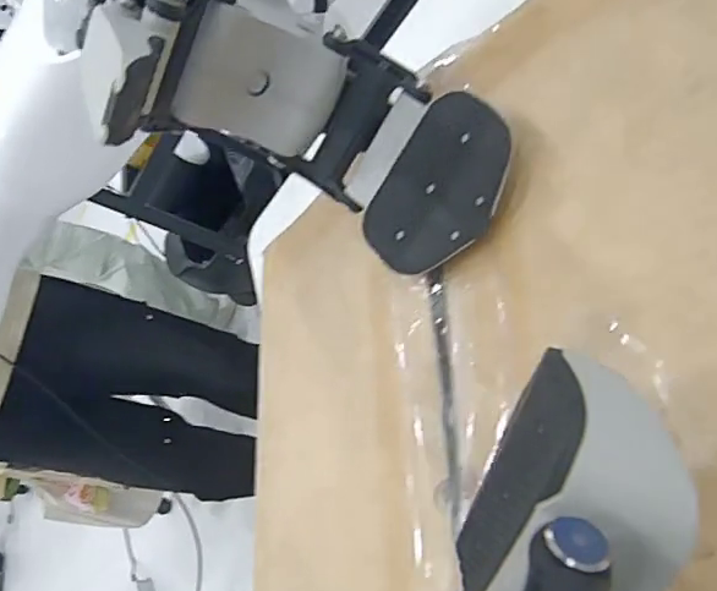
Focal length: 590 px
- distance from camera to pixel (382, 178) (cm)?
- Maybe 22.6 centimeters.
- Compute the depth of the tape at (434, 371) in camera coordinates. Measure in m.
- 0.207 meters, roughly.
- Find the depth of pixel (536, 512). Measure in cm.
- Depth: 7.9 centimeters.
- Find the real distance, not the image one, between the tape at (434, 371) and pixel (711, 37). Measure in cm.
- 12.1 centimeters or so.
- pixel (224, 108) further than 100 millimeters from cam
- Yes
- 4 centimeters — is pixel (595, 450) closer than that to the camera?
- No
